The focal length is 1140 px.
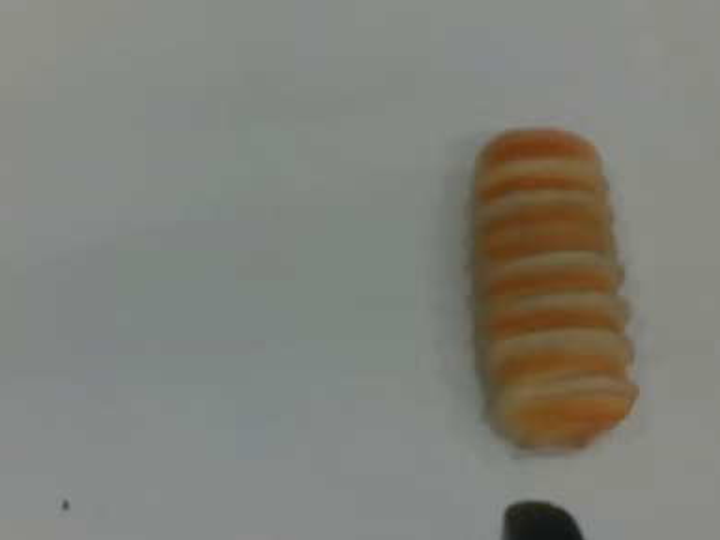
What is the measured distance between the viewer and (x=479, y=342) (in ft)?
1.675

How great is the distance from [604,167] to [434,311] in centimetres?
11.2

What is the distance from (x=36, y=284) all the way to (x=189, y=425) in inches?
3.95

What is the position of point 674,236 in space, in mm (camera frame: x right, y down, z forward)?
(146, -16, 534)

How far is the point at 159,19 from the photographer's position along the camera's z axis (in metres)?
0.592

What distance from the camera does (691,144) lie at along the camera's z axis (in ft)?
1.823

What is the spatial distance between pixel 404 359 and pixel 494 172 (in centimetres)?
9.3

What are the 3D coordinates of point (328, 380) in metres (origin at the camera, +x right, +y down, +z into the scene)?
(-0.014, 0.049, 0.504)

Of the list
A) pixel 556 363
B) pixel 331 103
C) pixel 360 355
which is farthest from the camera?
pixel 331 103

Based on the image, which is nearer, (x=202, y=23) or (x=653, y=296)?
(x=653, y=296)

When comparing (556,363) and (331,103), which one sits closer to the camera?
(556,363)

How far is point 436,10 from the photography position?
593 mm

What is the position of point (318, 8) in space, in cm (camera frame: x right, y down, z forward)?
(-2.1, -13.4, 59.4)

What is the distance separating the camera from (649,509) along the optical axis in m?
0.477

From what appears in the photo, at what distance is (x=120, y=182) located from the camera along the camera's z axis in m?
0.550

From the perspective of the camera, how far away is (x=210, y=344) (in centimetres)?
51.3

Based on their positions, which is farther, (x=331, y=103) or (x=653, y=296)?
(x=331, y=103)

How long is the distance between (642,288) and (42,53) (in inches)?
12.46

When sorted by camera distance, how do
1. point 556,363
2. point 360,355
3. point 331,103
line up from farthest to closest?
point 331,103 > point 360,355 > point 556,363

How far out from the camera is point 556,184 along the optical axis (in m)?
0.505

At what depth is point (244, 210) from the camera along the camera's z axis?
21.36 inches

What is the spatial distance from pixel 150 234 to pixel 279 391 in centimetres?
10.0

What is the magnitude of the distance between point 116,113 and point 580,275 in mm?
241
